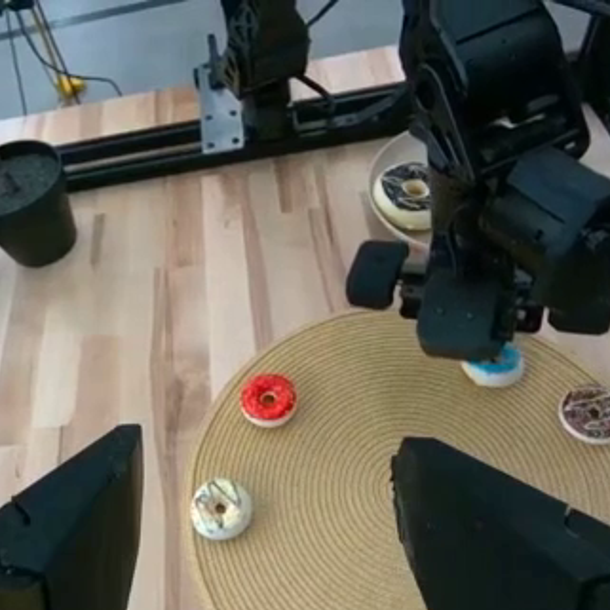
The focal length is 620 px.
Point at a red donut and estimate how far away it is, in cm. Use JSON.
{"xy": [270, 398], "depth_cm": 54.0}
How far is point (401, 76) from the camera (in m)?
0.776
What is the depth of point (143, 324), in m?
0.631
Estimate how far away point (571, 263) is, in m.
0.332
